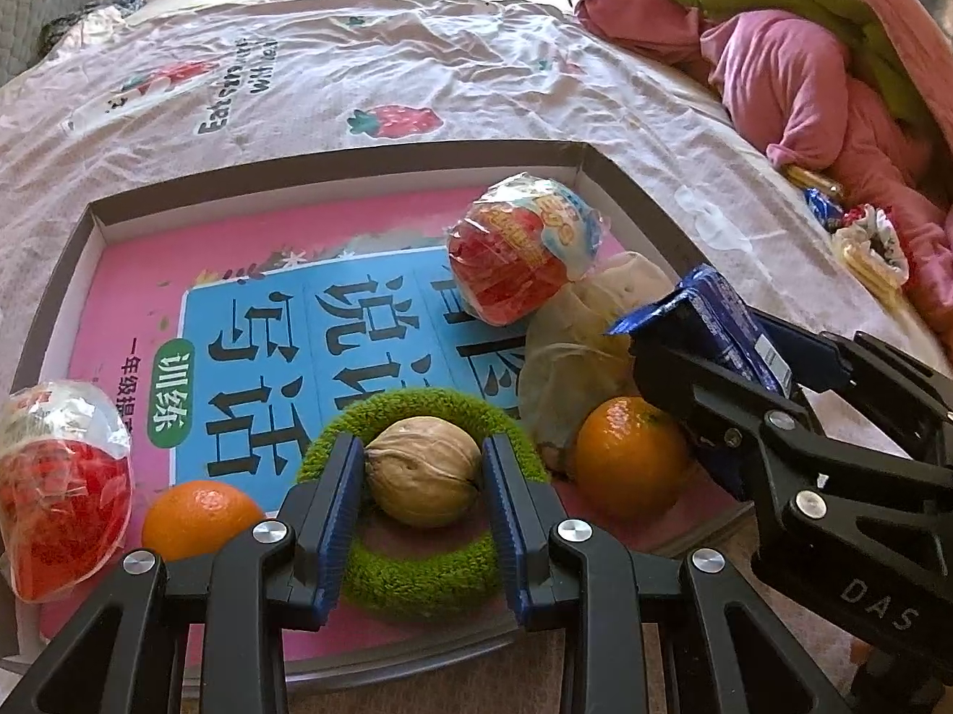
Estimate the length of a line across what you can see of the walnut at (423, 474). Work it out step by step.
True size ≈ 3.3 cm
Endpoints: (423, 415), (423, 530)
Size in the image = 530 − 415 = 115 px
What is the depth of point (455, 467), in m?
0.118
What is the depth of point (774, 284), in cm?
24.1
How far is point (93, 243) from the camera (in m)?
0.188
